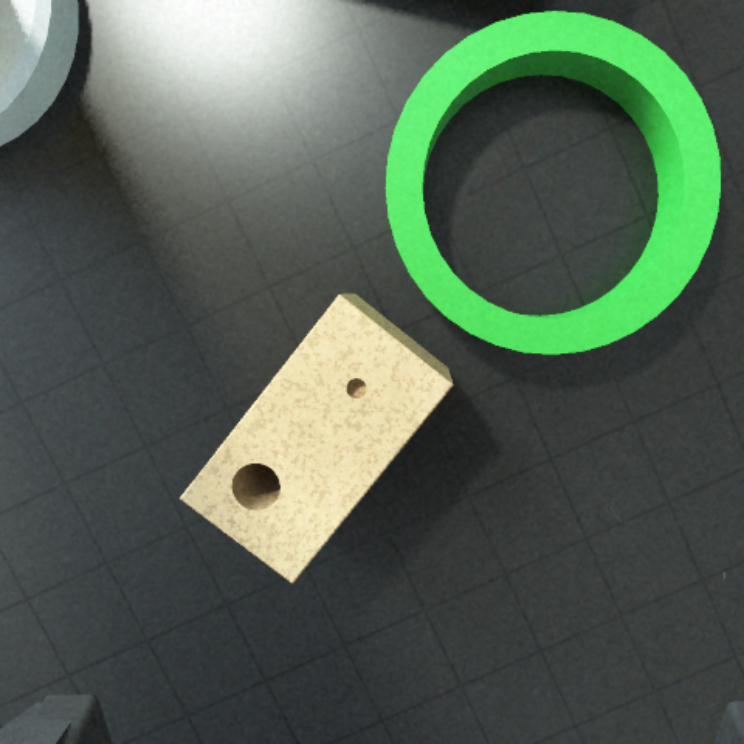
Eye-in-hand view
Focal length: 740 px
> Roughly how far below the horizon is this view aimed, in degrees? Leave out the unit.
82
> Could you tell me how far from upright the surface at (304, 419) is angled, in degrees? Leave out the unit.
90
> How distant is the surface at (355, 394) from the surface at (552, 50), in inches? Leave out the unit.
4
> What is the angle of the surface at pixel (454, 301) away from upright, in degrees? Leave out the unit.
90
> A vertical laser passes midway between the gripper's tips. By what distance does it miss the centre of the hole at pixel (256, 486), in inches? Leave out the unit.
2
